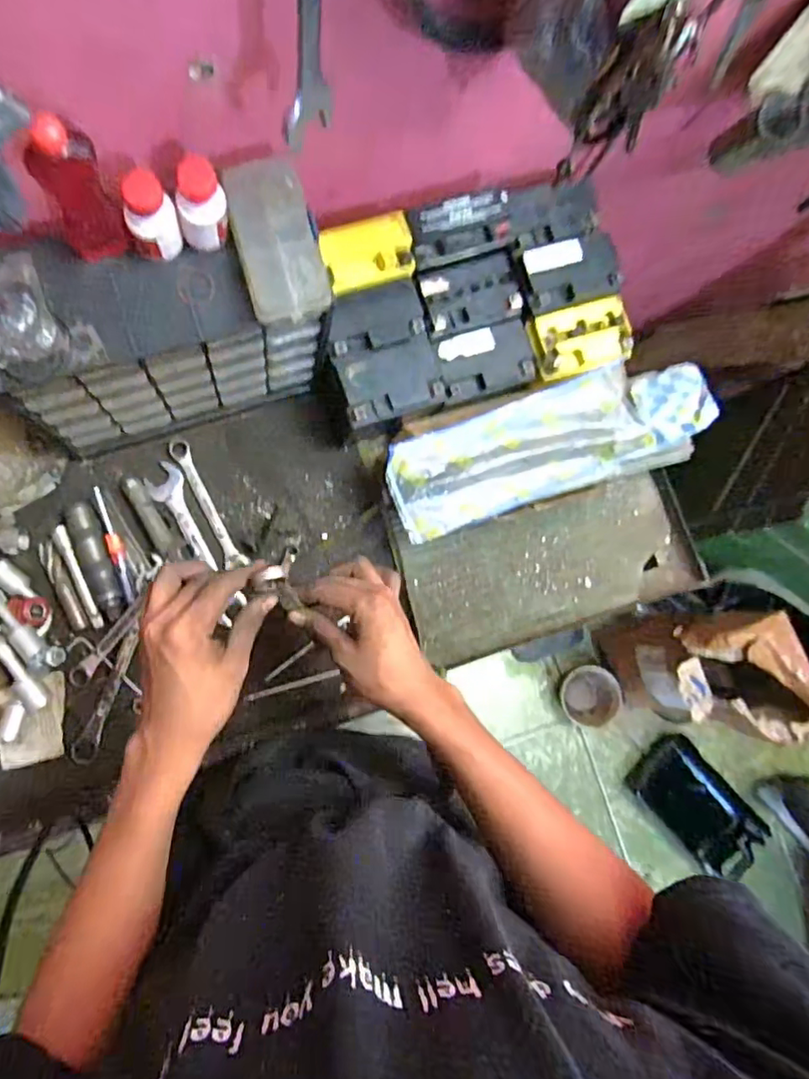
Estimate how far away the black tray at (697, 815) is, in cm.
140.5
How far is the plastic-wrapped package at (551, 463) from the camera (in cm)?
64.3
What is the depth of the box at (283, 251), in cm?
49.6
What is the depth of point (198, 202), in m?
0.45
